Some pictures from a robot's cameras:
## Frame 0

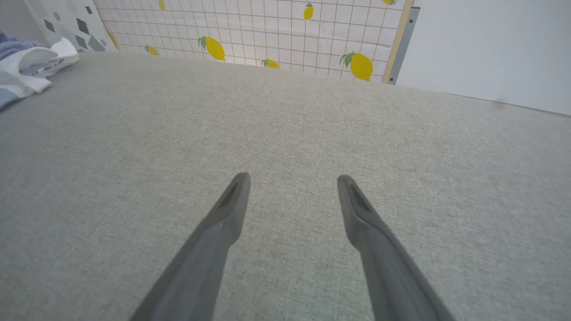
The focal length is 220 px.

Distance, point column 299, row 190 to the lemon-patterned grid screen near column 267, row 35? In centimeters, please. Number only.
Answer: 78.4
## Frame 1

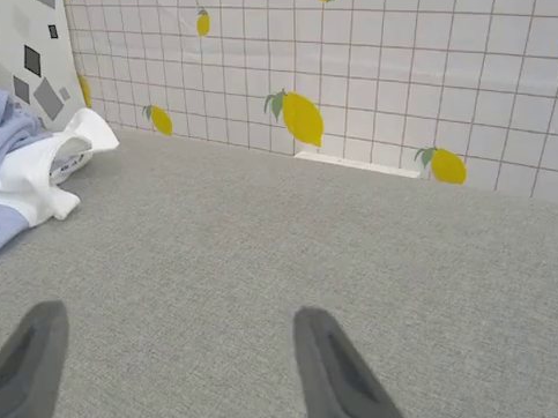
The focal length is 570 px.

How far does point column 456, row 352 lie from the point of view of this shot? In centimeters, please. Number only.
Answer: 26.9
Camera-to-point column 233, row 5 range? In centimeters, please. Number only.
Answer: 101.7
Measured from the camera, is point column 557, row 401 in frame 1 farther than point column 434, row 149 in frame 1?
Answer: No
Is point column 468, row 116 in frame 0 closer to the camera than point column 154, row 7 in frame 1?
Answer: Yes
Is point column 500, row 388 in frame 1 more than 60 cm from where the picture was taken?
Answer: No
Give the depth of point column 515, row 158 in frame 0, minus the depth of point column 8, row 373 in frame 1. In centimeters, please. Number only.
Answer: 12.3
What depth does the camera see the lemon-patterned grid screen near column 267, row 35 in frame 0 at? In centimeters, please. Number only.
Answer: 78.6
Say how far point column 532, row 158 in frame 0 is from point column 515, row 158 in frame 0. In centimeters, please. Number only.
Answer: 2.2
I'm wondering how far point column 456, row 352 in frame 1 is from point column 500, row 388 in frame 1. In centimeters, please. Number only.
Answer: 2.4
